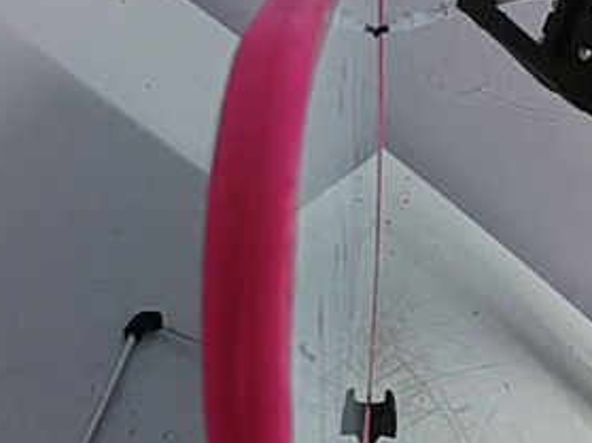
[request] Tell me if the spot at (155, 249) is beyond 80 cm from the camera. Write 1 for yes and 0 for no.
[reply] 0
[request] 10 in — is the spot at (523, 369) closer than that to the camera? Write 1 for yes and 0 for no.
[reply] 0
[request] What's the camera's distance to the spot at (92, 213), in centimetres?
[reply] 45.0
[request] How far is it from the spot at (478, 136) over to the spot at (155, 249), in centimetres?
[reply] 42.6
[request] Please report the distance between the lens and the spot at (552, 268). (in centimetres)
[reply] 79.0
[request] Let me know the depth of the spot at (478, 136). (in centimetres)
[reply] 75.6
